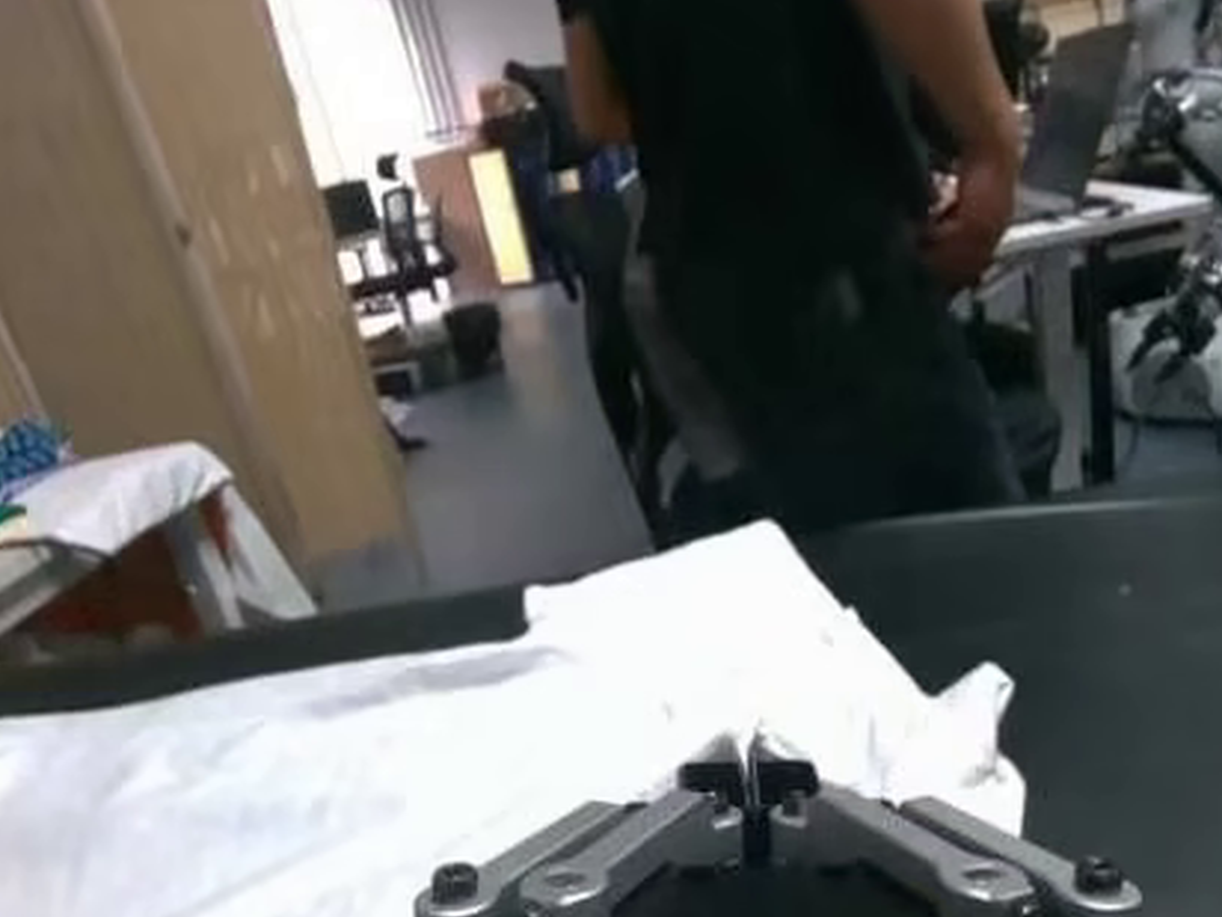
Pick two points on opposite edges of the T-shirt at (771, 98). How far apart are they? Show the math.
Actual span ≈ 26.2 cm
Opposite edges: (635, 144), (882, 61)
Apparent span = √((882 − 635)² + (144 − 61)²) = 261 px
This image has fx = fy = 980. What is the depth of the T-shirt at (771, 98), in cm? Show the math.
Distance = focal length × actual span / apparent span = 980 × 26.2 / 261 = 98.4 cm
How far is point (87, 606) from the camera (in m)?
1.320
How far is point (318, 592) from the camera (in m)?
2.378
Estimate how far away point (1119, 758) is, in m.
0.373
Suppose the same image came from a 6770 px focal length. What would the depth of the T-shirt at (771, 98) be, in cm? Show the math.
Distance = focal length × actual span / apparent span = 6770 × 26.2 / 261 = 679.6 cm
